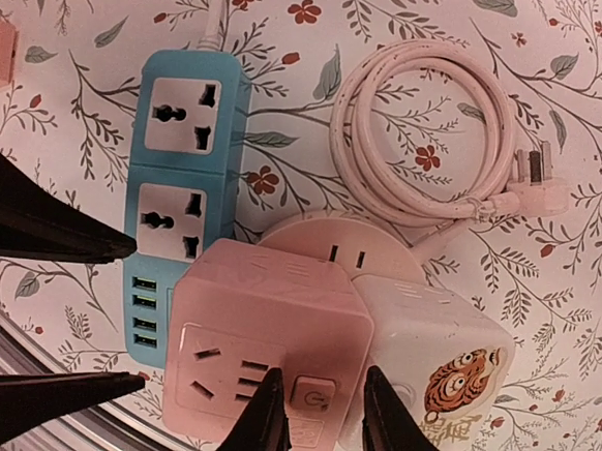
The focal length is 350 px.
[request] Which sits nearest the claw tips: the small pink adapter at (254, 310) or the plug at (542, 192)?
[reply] small pink adapter
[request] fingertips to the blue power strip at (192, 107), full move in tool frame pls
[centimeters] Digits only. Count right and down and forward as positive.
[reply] (-5.8, -6.3, +8.9)
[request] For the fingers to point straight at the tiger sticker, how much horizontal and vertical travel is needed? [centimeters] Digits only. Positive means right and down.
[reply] (+4.5, +1.1)
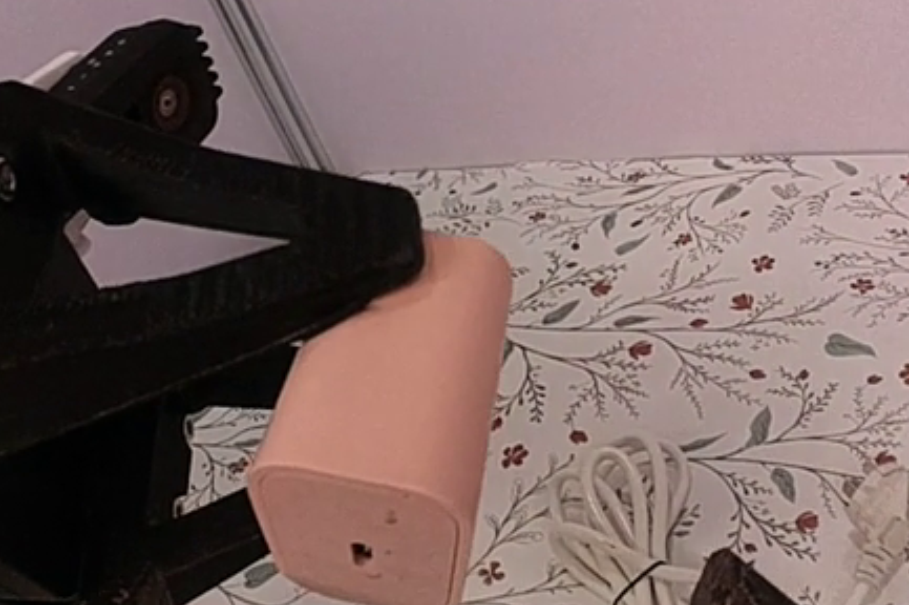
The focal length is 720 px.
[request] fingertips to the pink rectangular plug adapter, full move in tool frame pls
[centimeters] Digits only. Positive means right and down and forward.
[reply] (-0.8, -3.1, -0.4)
